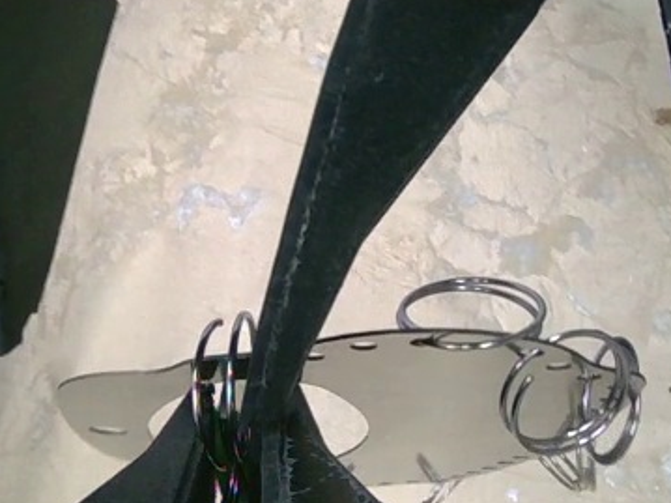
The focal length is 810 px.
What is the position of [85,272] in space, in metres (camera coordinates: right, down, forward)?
(-0.157, 0.013, 0.494)

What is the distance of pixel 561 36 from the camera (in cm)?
48.2

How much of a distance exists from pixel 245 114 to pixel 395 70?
18.02 inches

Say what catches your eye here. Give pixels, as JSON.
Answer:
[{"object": "keyring", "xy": [514, 401]}]

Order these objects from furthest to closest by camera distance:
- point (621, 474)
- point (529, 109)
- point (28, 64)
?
point (529, 109) → point (621, 474) → point (28, 64)

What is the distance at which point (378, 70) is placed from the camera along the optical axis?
7.4cm

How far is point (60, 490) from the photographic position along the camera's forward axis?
0.425 meters

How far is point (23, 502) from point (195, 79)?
0.962 ft

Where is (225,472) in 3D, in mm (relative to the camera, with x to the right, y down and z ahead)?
(-16, 31, 113)

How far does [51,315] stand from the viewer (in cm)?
48.6

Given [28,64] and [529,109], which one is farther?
[529,109]

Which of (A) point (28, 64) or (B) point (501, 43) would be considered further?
(A) point (28, 64)

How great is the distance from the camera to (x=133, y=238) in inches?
19.56

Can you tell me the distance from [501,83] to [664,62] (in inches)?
3.46

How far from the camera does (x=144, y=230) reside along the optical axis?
0.498 metres

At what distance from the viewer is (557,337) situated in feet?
1.290

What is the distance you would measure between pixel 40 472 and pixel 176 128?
0.768 feet

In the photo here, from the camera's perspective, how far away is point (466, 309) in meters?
0.414
